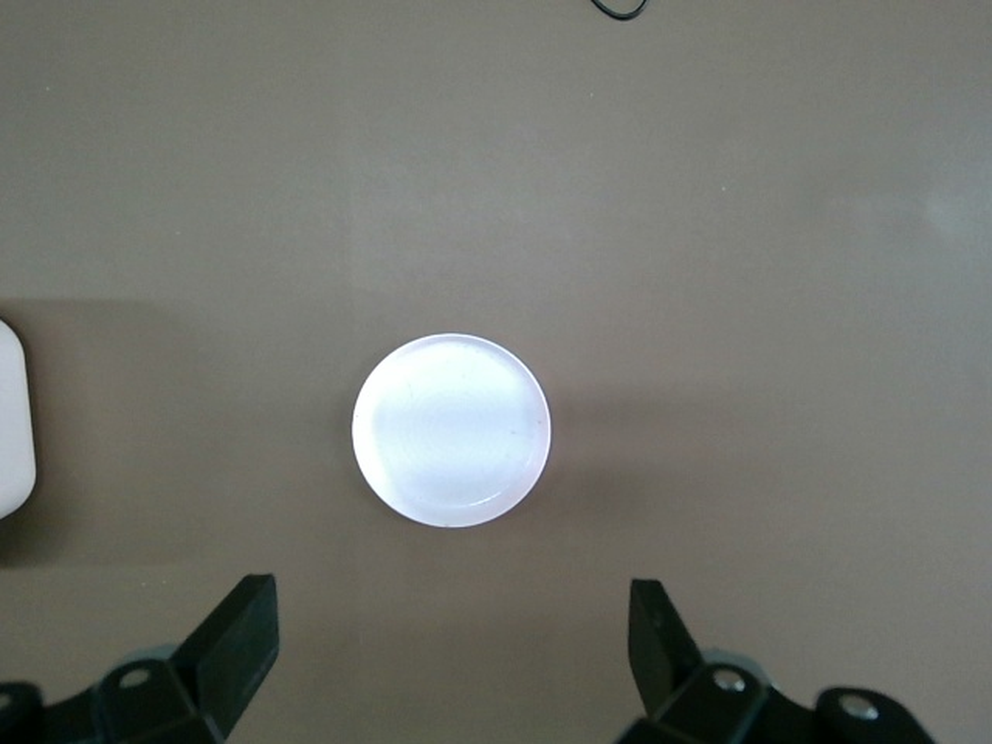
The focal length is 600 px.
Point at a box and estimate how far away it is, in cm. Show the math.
Position in the image: (13, 420)
Opposite edges: (18, 337), (18, 509)
Size in pixels = 509 − 337 = 172 px
True size ≈ 15.9 cm
Distance from the camera = focal length × true size / size in pixels = 600 × 15.9 / 172 = 55.5 cm
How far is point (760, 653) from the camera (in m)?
0.615
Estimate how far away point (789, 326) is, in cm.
57.6
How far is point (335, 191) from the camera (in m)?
0.550
